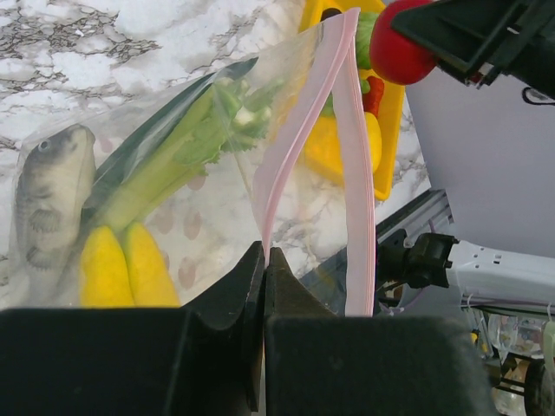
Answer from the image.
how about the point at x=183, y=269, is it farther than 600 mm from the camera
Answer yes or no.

no

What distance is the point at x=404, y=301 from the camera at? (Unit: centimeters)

71.7 cm

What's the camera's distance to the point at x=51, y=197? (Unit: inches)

12.8 in

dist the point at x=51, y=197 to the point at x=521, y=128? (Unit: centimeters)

80.9 cm

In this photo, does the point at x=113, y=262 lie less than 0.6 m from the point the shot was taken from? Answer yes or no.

yes

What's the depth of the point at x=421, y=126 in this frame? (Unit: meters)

0.821 m

